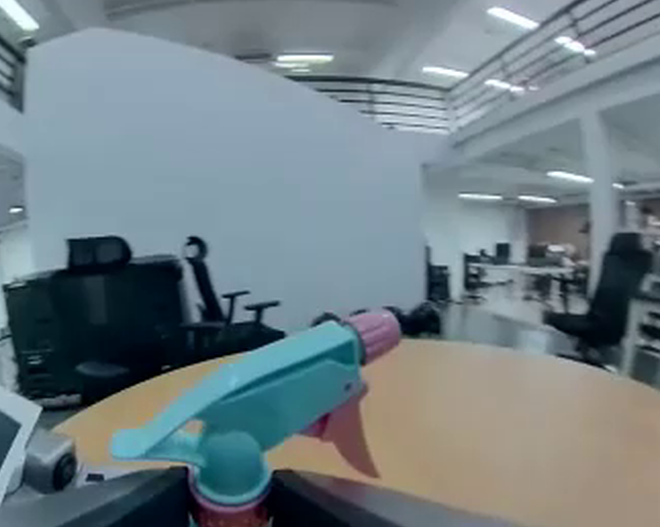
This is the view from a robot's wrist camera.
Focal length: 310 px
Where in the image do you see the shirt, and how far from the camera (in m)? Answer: The camera can't see the shirt from here.
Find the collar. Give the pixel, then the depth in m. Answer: x=229, y=511, 0.08 m
